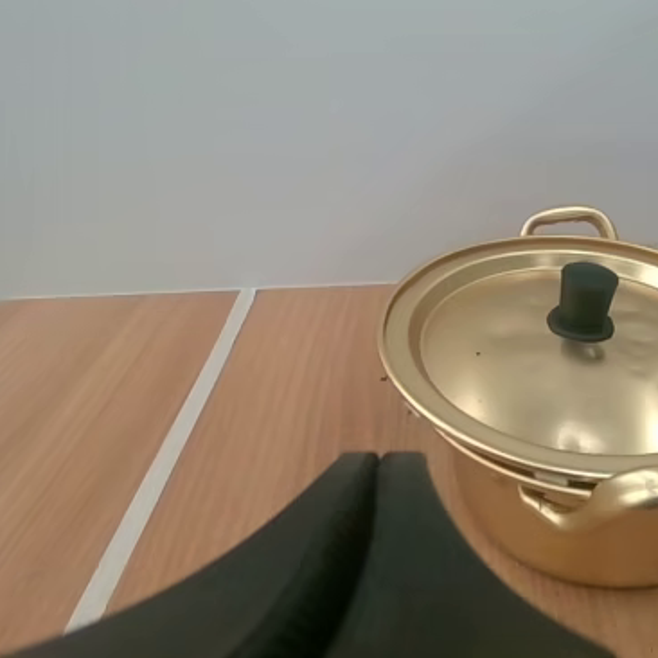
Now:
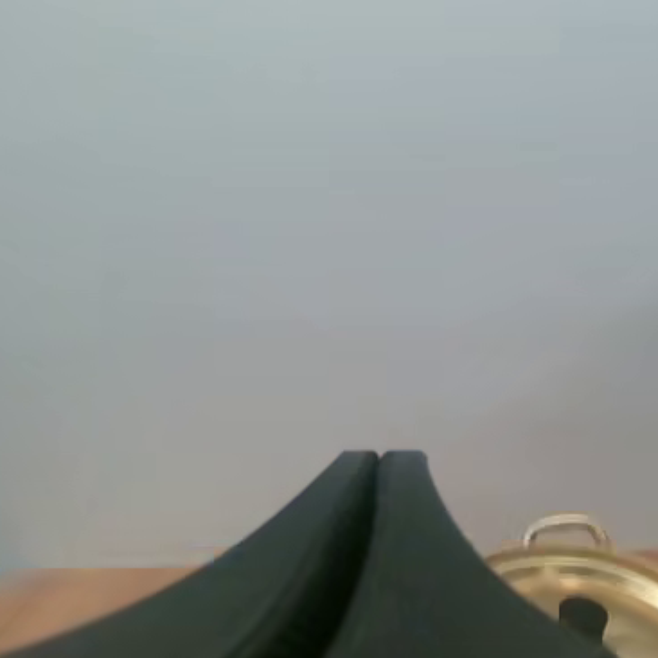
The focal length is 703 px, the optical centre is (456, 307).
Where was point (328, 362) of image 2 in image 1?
[294, 50]
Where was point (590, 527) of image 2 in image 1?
[595, 219]
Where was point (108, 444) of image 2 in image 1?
[52, 157]
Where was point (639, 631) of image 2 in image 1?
[650, 311]
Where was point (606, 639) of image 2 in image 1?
[612, 313]
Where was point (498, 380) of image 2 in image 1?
[494, 72]
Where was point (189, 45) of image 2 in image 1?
out of view
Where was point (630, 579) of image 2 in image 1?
[640, 269]
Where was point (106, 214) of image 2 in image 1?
out of view
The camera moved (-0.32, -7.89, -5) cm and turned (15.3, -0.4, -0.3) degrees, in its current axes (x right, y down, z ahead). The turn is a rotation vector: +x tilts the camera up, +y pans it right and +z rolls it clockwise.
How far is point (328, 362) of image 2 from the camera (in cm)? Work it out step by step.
Match in image 1: (294, 50)
Lens distortion: small
Without the rotation = (294, 50) rotated by (-15.3, 0.4, 0.3) degrees = (309, 248)
Shift in y = 248 - 362 = -114 px
Pixels from centre = 248 - 307 = -59 px
Depth = (focal length · move down - pixels from centre · move ahead) / shift = (703 · (-7.89) - (-59) · (-5)) / (-114) = (-5546.67 - 295) / (-114) = -5841.67 / (-114) = 51.2 cm
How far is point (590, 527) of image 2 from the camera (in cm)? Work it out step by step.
Match in image 1: (595, 219)
Lens distortion: small
Without the rotation = (595, 219) rotated by (-15.3, 0.4, 0.3) degrees = (600, 409)
Shift in y = 409 - 527 = -118 px
Pixels from centre = 409 - 307 = 102 px
Depth = (focal length · move down - pixels from centre · move ahead) / shift = (703 · (-7.89) - 102 · (-5)) / (-118) = (-5546.67 - (-510)) / (-118) = -5036.67 / (-118) = 42.7 cm
